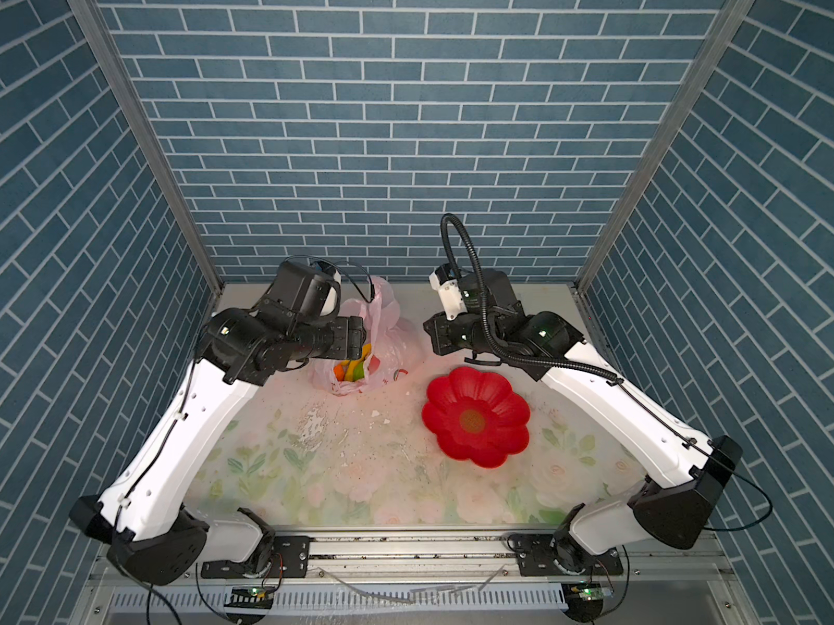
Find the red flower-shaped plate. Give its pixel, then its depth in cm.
(476, 416), 94.7 cm
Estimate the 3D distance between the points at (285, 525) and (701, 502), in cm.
71.4
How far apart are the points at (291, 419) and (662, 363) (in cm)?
90.4
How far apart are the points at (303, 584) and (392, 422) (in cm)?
37.0
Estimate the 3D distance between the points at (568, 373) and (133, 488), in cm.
49.0
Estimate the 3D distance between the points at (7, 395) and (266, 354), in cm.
46.7
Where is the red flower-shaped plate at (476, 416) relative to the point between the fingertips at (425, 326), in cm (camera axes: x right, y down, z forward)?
14.8, 22.8, 21.2
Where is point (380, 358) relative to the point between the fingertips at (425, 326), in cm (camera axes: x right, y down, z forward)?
-8.9, 7.8, 15.5
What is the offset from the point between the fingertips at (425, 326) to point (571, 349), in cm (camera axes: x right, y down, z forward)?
15.7, 2.4, -25.2
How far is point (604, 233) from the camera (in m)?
1.113
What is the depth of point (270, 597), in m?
0.720
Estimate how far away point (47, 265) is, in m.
0.637
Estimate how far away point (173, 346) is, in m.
1.032
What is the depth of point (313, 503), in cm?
81.8
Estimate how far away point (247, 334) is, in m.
0.409
